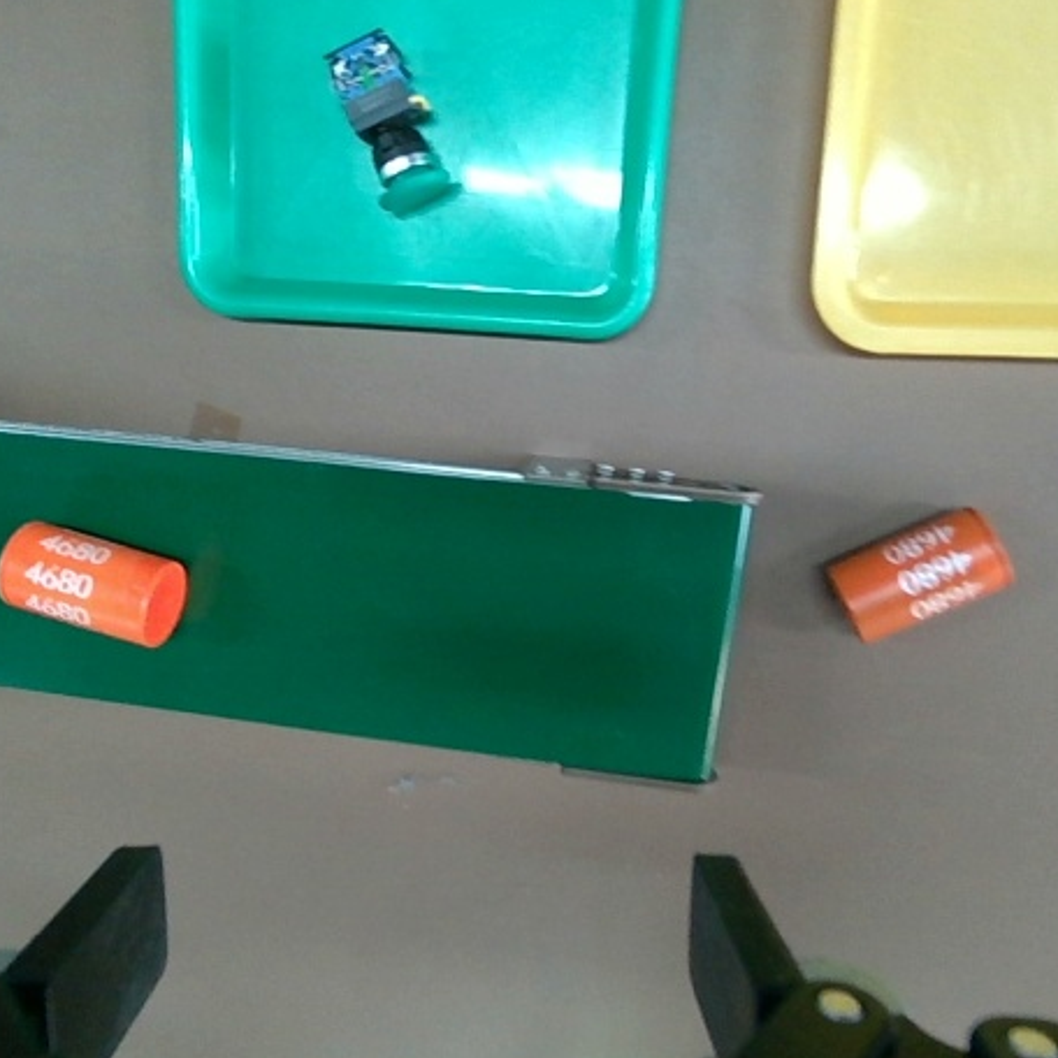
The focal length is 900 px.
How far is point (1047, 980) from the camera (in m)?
0.546
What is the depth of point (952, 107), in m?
0.433
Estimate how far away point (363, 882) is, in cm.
59.9
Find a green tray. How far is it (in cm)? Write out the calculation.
Pixel: (548, 87)
Endpoints: (179, 163), (664, 163)
Size in pixels = 664 - 179 = 485 px
Actual size ≈ 25.2 cm
Depth = focal length * actual size / size in pixels = 900 * 25.2 / 485 = 46.8 cm
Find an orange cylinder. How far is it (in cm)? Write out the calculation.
Pixel: (75, 578)
Endpoints: (0, 555), (182, 610)
Size in pixels = sqrt((182 - 0)^2 + (610 - 555)^2) = 190 px
Actual size ≈ 9.8 cm
Depth = focal length * actual size / size in pixels = 900 * 9.8 / 190 = 46.4 cm
